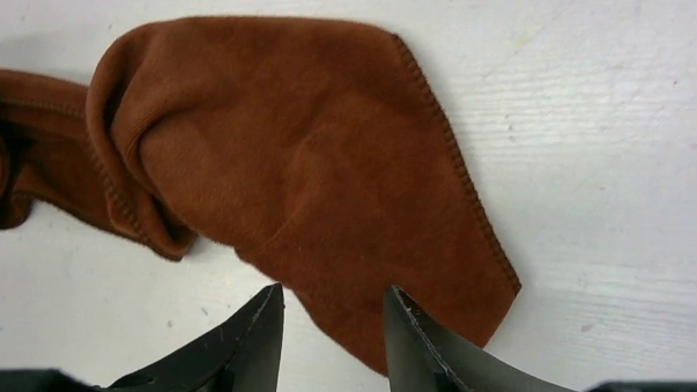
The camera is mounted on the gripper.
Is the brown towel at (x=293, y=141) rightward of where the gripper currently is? No
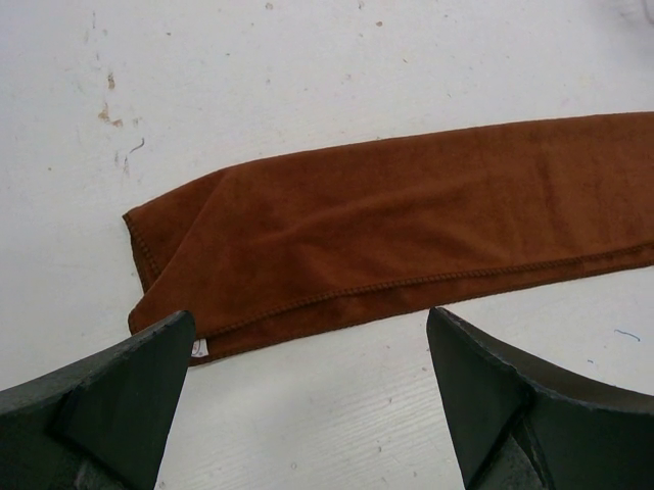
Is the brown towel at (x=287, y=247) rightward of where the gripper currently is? No
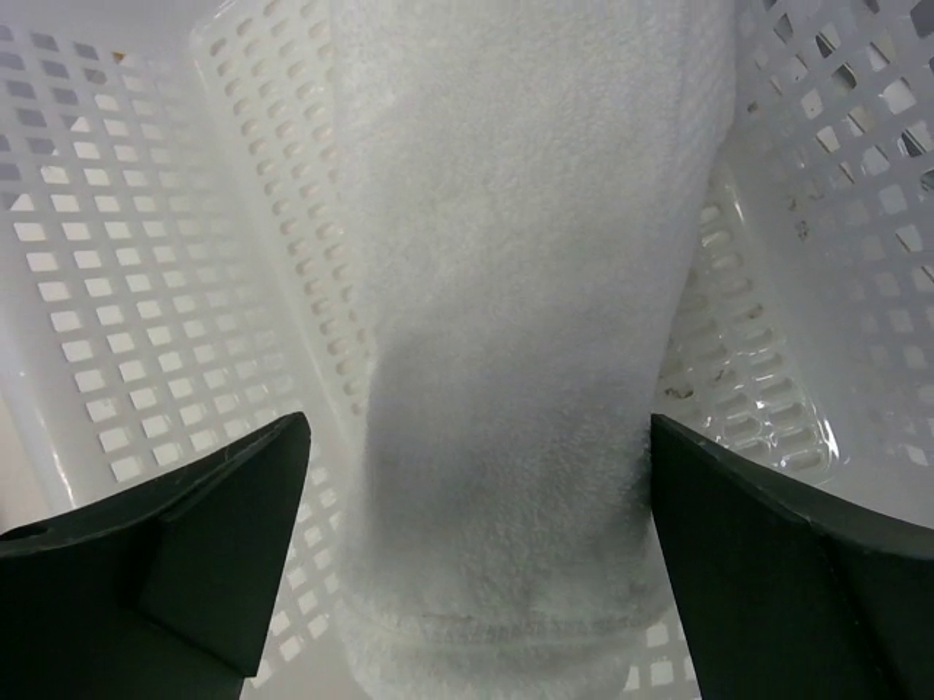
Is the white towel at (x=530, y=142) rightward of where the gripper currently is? Yes
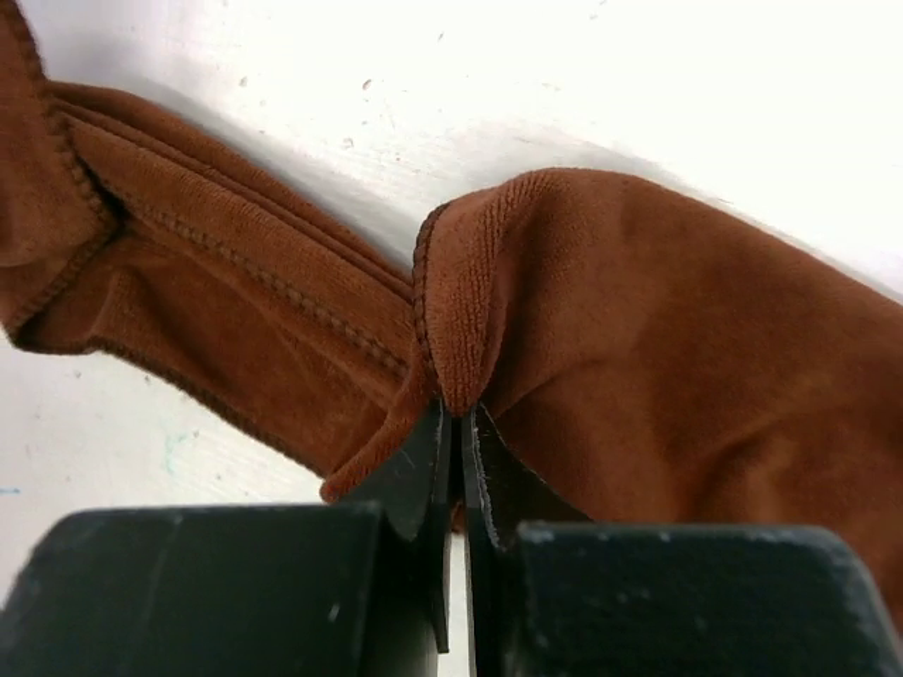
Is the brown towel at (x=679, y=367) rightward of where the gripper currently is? Yes
